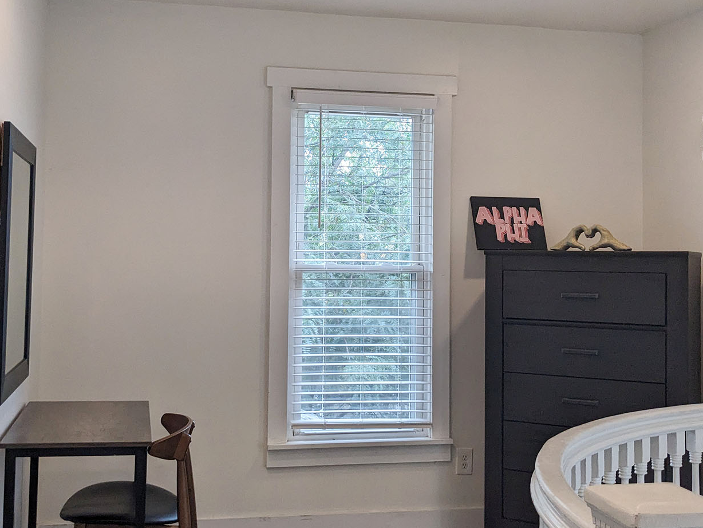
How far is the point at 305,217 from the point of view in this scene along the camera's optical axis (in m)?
3.90

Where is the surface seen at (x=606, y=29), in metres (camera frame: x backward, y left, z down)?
(-4.17, -1.29, -1.19)

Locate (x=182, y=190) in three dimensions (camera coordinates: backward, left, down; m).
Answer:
(-3.79, 0.78, -0.34)

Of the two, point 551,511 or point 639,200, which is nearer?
point 551,511

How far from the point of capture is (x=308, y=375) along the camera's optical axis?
388 cm

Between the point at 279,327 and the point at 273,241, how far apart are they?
0.40 meters

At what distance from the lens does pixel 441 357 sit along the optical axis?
402 cm

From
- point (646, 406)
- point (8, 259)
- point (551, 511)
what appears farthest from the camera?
point (646, 406)

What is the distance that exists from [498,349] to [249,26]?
190cm

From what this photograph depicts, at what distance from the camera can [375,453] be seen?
3.95 metres

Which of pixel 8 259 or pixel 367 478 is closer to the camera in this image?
pixel 8 259

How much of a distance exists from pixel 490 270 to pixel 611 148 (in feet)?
3.46

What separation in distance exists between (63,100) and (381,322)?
1.79 metres

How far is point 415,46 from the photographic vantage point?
4.02 meters

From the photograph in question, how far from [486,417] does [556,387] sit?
14.5 inches

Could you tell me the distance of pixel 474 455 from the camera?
407cm

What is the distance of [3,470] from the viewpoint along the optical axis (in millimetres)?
2640

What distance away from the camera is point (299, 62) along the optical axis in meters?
3.91

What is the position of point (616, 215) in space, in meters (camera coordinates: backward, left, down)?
(-4.25, -1.37, -0.25)

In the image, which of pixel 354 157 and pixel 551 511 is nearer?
pixel 551 511

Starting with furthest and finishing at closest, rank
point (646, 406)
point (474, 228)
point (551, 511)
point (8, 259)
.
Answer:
point (474, 228)
point (646, 406)
point (8, 259)
point (551, 511)

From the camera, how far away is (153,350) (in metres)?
3.75

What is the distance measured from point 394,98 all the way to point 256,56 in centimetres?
69
